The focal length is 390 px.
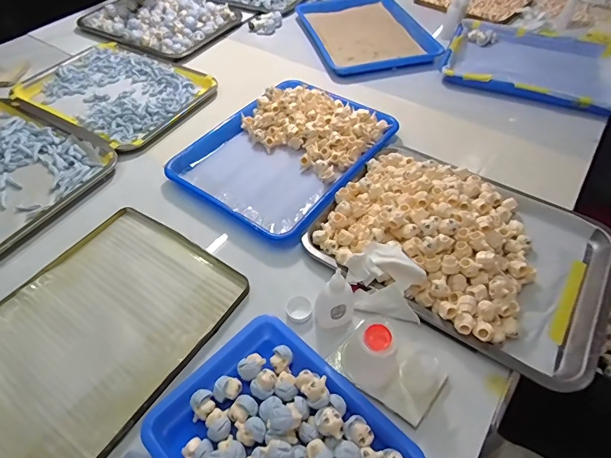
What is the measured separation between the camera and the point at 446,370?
41.7 centimetres

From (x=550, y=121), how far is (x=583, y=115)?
5.3 cm

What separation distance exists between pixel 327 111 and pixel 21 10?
1068mm

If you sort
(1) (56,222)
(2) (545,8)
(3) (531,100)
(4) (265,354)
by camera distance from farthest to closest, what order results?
1. (2) (545,8)
2. (3) (531,100)
3. (1) (56,222)
4. (4) (265,354)

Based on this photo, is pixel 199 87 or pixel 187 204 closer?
pixel 187 204

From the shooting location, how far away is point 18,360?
407 mm

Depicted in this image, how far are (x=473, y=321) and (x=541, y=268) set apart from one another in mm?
156

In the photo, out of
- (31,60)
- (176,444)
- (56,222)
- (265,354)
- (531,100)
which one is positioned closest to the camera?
(176,444)

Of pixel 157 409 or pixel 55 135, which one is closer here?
pixel 157 409

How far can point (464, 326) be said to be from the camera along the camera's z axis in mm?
420

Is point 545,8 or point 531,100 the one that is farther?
point 545,8

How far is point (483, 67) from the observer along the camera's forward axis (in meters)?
0.784

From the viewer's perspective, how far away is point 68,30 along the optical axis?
2.960 ft

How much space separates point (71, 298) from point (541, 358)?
21.37 inches

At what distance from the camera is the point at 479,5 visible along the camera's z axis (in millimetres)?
959

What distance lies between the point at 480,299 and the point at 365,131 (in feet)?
1.068

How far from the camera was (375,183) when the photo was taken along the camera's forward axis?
55.4 centimetres

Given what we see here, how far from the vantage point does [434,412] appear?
1.293 feet

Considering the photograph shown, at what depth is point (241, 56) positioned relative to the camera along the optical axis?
0.874m

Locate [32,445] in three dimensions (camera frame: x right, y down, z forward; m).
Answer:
(-0.261, 0.207, 0.356)

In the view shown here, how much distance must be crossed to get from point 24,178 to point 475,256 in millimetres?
670

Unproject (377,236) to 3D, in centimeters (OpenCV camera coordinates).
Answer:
(8.9, 1.0, 48.8)

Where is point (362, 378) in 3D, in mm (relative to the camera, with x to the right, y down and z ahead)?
(58, 155, 401)
